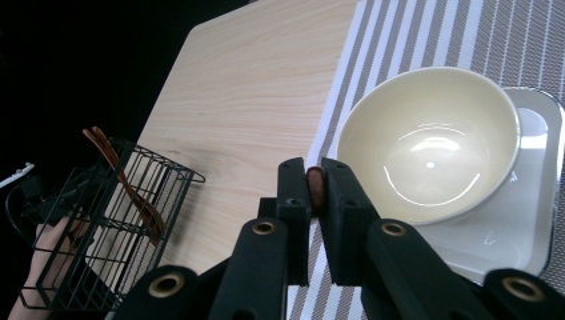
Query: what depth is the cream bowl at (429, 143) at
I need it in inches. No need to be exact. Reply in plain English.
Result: The camera sees the cream bowl at (429, 143) at a depth of 10 inches.
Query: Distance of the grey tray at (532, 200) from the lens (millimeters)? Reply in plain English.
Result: Seen from the camera, the grey tray at (532, 200) lies at a depth of 203 millimeters.
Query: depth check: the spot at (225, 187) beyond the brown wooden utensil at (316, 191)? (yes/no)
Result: yes
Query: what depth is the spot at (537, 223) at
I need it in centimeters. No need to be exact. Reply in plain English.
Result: In this image, the depth of the spot at (537, 223) is roughly 20 centimeters.
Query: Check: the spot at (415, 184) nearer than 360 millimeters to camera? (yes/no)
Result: yes
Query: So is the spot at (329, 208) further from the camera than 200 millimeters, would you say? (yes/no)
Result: no
